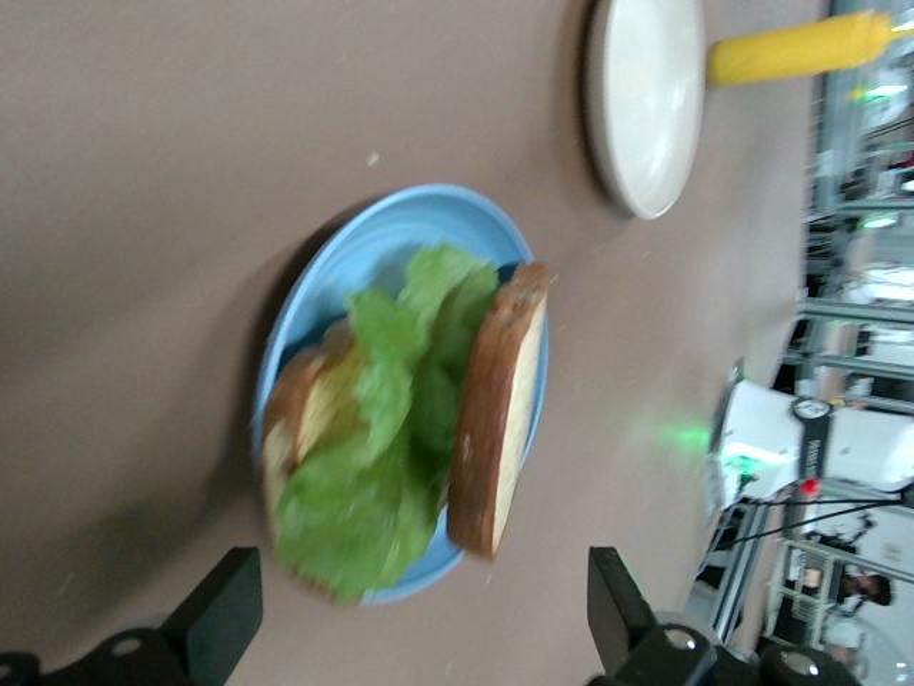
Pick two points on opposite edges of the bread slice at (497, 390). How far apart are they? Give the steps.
Actual size ≈ 11.5 cm
Edges: (475, 551), (515, 270)
Apparent size = sqrt((515 - 475)^2 + (551 - 270)^2) = 284 px
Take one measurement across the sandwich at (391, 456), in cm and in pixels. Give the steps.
Actual size ≈ 14.6 cm
Edges: (374, 588), (420, 248)
Apparent size = sqrt((420 - 374)^2 + (588 - 248)^2) = 343 px
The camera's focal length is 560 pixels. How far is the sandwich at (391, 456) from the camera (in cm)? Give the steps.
Distance from the camera = focal length * actual size / apparent size = 560 * 14.6 / 343 = 23.8 cm
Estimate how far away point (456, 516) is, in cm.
21.8
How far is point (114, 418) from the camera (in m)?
0.19
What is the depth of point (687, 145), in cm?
52.3
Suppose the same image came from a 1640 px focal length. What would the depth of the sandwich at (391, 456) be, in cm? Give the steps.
Distance from the camera = focal length * actual size / apparent size = 1640 * 14.6 / 343 = 69.8 cm
